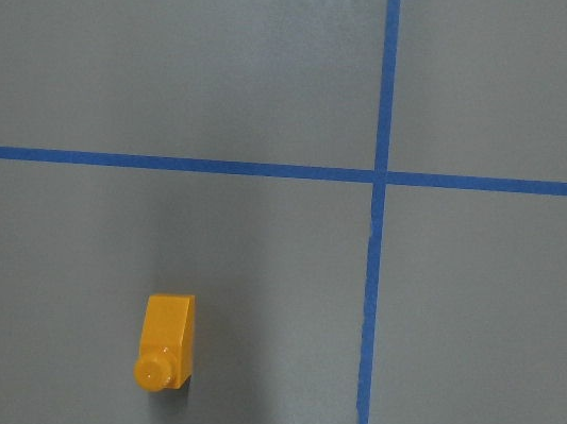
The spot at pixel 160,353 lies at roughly 0.34 m from the camera.
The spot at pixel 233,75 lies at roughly 0.39 m from the camera.
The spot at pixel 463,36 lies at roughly 0.38 m from the camera.
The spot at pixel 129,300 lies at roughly 0.39 m from the camera.
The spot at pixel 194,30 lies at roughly 0.39 m from the camera.
